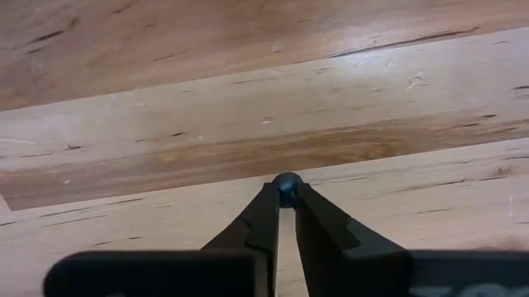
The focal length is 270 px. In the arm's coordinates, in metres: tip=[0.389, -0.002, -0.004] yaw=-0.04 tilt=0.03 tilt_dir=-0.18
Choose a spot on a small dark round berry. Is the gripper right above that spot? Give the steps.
Small dark round berry: at (288, 186)
Spot straight below the gripper: (288, 186)
Error right in the image ~ -0.001 m
Error up in the image ~ 0.003 m
Image right, in the arm's axes = (cos(yaw), sin(yaw)) = (cos(-0.04), sin(-0.04)) = (0.999, -0.040)
Image up, in the arm's axes = (-sin(yaw), cos(yaw)) = (0.040, 0.999)
Move = error right * image right + error up * image up = -0.001 * (0.999, -0.040) + 0.003 * (0.040, 0.999) = (-0.001, 0.003) m
New position = tip + move = (0.389, -0.002) + (-0.001, 0.003) = (0.388, 0.001) m
Distance to move = sqrt((-0.001)**2 + 0.003**2) = 0.003 m
Lined up (within 0.02 m)? 0.003 < 0.02, so yes
